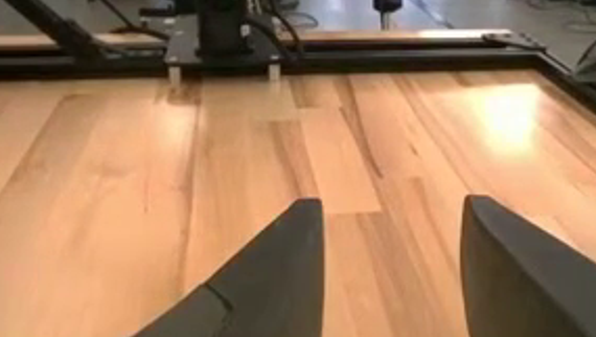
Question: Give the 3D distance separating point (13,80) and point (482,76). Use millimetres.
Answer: 514 millimeters.

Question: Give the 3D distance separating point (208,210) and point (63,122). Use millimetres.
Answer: 221 millimeters.

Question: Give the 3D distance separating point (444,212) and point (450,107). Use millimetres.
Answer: 211 millimeters.

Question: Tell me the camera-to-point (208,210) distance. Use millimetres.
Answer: 486 millimeters.

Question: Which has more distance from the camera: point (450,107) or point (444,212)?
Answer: Point (450,107).

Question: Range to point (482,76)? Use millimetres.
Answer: 759 millimeters.

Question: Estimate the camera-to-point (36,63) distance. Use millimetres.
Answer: 731 millimeters.

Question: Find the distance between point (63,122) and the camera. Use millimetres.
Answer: 631 millimeters.

